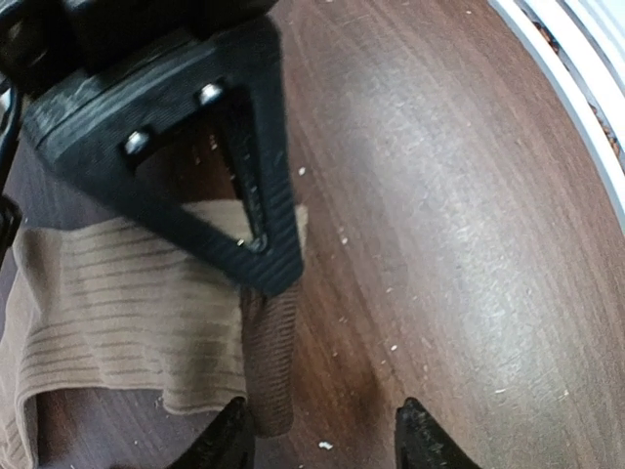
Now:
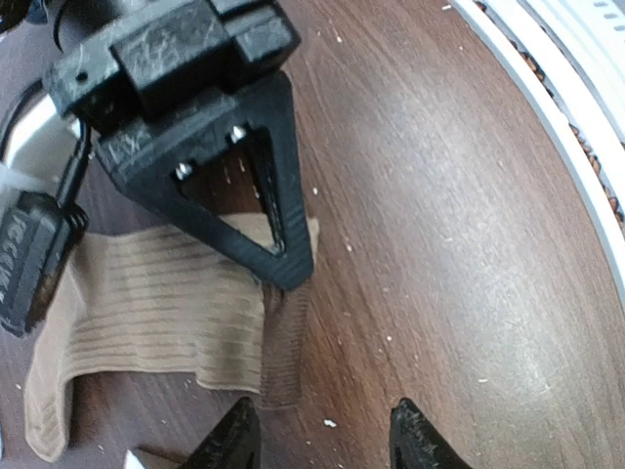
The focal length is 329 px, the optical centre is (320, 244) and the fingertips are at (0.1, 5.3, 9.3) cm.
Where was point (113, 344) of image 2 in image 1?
[73, 356]
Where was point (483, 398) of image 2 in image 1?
[500, 409]
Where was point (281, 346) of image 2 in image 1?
[264, 359]
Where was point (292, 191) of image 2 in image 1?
[278, 169]
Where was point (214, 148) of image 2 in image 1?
[178, 110]
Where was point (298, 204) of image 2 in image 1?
[284, 187]
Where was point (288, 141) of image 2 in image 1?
[274, 105]
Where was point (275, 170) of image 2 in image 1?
[257, 142]
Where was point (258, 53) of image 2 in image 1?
out of view
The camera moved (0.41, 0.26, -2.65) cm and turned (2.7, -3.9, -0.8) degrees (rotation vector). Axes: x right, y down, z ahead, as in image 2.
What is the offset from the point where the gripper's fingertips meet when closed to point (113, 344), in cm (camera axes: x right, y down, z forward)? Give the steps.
Match in image 1: (73, 356)
Lens distortion: too large to triangulate
Depth by eye ≈ 15.1 cm
Right of the camera ≈ -11.4 cm
Down from the camera ≈ 5.5 cm
Offset = (right, down, depth) - fingertips = (-11.4, 5.5, 15.1) - (0.1, 5.3, 9.3) = (-11.5, 0.2, 5.8) cm
Between the fingers? no
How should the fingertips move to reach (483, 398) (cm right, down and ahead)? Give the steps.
Match in image 1: (500, 409)
Lens distortion: too large to triangulate
Depth by eye ≈ 12.4 cm
Right of the camera ≈ 7.3 cm
Down from the camera ≈ 6.9 cm
Offset = (right, down, depth) - fingertips = (7.3, 6.9, 12.4) - (0.1, 5.3, 9.3) = (7.2, 1.6, 3.1) cm
Between the fingers? no
